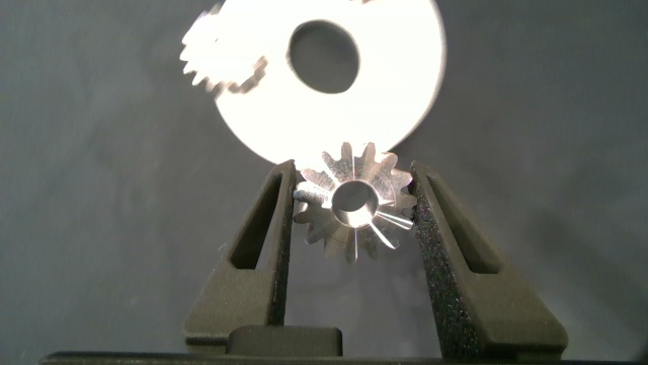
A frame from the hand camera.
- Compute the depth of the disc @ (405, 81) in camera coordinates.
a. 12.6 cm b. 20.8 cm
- b
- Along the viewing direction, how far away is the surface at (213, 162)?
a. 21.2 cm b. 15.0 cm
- a
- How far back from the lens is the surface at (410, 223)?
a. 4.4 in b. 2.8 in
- a
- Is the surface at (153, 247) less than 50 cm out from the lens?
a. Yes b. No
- a
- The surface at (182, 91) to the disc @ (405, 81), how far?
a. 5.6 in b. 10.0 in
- a
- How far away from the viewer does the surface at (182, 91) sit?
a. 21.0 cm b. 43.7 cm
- a
